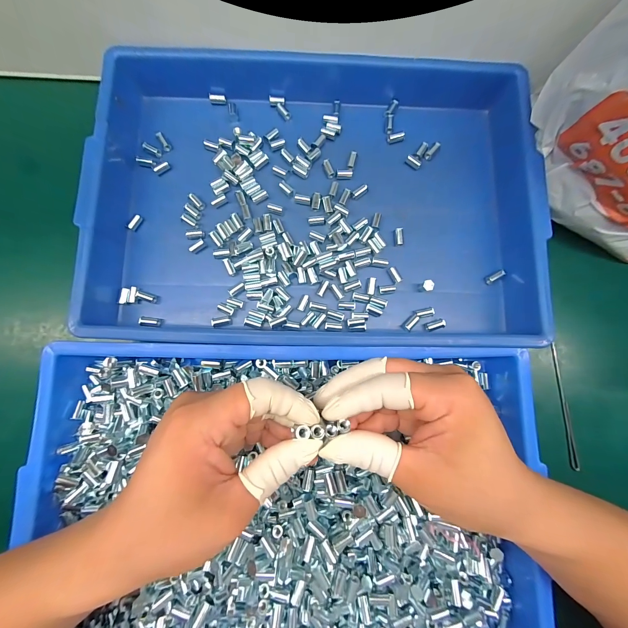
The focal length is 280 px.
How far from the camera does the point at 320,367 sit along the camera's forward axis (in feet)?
0.86

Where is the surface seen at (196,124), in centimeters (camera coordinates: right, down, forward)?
(-12.8, -20.7, 30.8)

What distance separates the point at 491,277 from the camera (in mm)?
288

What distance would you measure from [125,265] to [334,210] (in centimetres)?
22.2

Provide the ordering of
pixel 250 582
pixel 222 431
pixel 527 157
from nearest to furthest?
1. pixel 222 431
2. pixel 250 582
3. pixel 527 157

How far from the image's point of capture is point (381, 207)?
29.9 cm

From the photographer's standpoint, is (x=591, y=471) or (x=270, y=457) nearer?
(x=270, y=457)

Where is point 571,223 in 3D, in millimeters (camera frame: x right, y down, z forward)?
(259, -91, 284)

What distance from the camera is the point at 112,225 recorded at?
275 mm

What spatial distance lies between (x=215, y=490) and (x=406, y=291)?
238 mm

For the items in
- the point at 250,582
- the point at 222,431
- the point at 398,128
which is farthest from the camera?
the point at 398,128

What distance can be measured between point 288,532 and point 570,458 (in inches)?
11.23

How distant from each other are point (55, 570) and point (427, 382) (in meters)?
0.23

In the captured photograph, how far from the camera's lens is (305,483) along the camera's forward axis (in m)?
0.24

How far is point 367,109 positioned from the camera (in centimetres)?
31.7

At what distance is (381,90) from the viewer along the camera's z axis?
31.4 cm

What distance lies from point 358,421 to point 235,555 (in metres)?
0.15

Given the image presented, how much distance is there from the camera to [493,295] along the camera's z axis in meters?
0.29

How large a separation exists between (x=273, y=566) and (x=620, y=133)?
432mm

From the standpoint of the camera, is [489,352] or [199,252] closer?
[489,352]

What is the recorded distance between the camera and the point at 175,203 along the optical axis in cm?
29.7

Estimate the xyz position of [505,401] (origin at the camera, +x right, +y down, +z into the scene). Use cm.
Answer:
(18.2, 8.3, 26.8)
